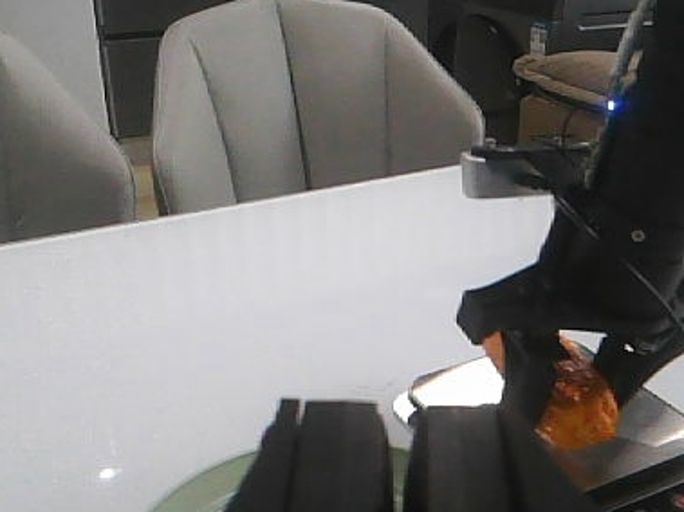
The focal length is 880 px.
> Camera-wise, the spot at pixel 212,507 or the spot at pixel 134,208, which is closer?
The spot at pixel 212,507 is nearer.
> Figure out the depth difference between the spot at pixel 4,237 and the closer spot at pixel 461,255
0.275 m behind.
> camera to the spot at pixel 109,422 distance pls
0.596 m, roughly.
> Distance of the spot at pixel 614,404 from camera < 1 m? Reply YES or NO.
YES.
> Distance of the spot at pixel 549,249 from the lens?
Close to 0.429 m.
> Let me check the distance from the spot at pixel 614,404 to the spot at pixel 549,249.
Somewhere around 0.097 m.
